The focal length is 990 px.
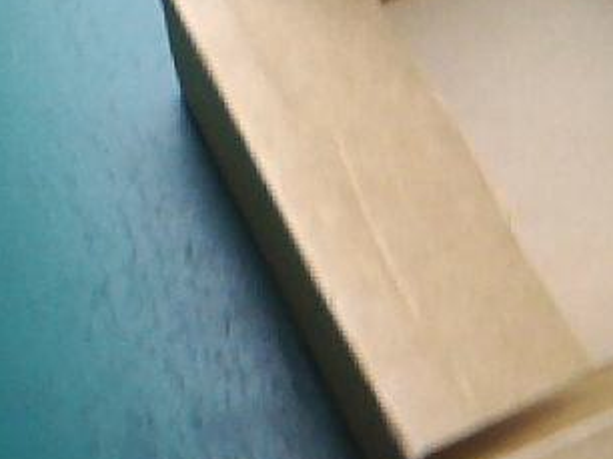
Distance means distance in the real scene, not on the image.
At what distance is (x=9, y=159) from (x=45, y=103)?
0.03 m

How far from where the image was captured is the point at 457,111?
403 mm

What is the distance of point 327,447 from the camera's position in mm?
370

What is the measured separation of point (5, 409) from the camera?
36.7 centimetres

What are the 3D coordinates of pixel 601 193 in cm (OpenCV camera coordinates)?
(11.0, -1.3, 39.7)

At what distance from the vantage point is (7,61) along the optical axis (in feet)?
1.33

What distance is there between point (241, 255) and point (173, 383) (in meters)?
0.06

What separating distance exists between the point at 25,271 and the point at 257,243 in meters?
0.09

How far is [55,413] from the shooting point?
36.8cm

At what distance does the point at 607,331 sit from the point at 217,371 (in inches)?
5.69

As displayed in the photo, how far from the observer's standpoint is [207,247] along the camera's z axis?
15.27 inches

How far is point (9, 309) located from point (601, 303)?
225mm

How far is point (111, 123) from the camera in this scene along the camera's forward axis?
15.78 inches

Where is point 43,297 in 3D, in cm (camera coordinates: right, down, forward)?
(-10.3, 2.7, 37.9)

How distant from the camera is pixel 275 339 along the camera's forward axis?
14.92 inches

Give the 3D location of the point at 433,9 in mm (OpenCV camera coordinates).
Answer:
(50, -88, 414)

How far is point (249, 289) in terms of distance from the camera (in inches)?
15.12
